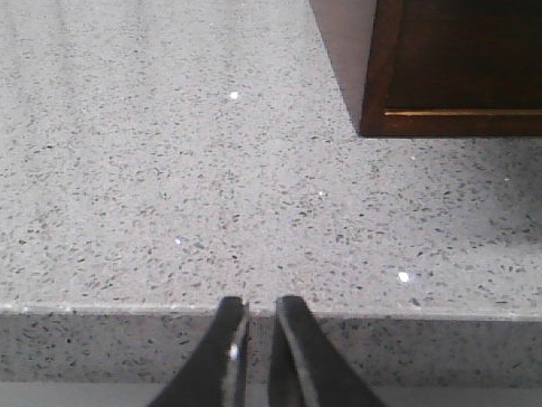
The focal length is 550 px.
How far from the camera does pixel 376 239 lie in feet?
0.722

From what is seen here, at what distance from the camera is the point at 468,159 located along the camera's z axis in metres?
0.267

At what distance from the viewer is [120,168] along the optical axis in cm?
25.8

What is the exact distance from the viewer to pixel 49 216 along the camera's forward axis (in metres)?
0.229

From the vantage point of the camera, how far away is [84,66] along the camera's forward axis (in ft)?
1.146

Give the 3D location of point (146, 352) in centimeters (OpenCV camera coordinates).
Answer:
(-4.4, 5.3, 19.9)

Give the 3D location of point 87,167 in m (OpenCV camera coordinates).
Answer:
(-0.086, -0.017, 0.258)

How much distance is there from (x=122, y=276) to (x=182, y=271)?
2.2cm

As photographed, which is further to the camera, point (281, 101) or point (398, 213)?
point (281, 101)

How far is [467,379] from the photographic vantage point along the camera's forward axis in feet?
0.670

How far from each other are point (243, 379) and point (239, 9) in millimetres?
405

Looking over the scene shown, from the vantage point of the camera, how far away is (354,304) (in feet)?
0.635

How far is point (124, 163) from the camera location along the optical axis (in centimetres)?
26.0

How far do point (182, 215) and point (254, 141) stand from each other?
6.6cm

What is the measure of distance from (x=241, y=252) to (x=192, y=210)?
3.3cm

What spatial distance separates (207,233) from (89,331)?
2.24 inches

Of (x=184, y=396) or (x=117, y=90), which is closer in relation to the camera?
(x=184, y=396)

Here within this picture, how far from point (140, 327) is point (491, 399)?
0.129 m

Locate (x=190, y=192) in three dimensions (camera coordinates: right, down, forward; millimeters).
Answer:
(-36, -5, 243)

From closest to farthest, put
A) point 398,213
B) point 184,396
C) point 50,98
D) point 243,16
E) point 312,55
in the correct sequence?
point 184,396
point 398,213
point 50,98
point 312,55
point 243,16

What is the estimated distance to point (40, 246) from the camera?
0.214 meters

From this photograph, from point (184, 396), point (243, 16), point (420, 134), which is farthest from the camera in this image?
point (243, 16)

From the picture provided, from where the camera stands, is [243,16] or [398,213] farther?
[243,16]
